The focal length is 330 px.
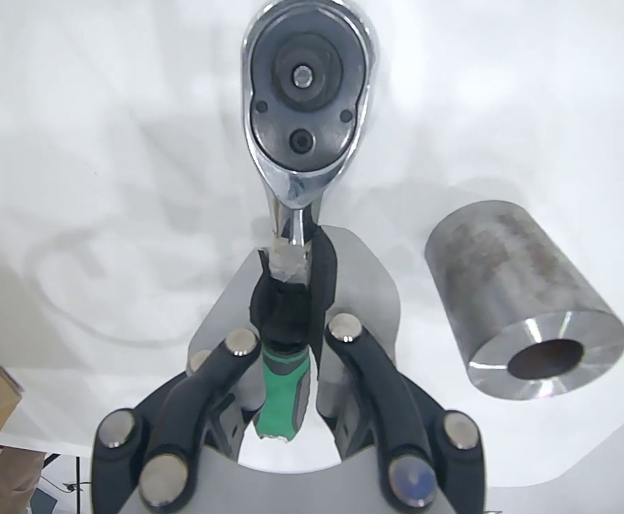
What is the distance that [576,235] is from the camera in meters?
0.12

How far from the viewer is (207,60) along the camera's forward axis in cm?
8.7

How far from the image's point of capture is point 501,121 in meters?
0.09

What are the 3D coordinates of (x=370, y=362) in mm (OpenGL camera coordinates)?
(13, -25, -78)

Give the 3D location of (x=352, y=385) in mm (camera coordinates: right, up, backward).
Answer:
(9, -30, -78)

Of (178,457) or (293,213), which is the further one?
(293,213)

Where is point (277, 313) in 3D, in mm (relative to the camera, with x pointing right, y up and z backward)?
(-12, -21, -118)

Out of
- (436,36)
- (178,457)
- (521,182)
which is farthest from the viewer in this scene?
(521,182)

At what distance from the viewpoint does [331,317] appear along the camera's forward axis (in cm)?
8.9

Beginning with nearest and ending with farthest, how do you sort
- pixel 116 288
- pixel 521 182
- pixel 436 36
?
pixel 436 36 < pixel 521 182 < pixel 116 288

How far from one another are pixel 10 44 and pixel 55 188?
4.9 cm

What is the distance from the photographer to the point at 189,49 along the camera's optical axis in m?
0.09

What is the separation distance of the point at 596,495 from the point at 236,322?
2518mm

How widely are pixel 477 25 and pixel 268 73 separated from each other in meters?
0.06

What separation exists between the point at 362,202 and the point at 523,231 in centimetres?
5.0

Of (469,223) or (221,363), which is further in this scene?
(469,223)

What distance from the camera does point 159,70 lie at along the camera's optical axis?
3.50 inches

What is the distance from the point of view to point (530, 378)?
92mm

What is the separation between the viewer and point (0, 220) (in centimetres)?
12.6

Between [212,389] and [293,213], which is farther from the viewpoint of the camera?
[293,213]

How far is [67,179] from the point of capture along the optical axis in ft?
0.37

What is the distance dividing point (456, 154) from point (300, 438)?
8.10 inches

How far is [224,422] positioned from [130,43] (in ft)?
0.33
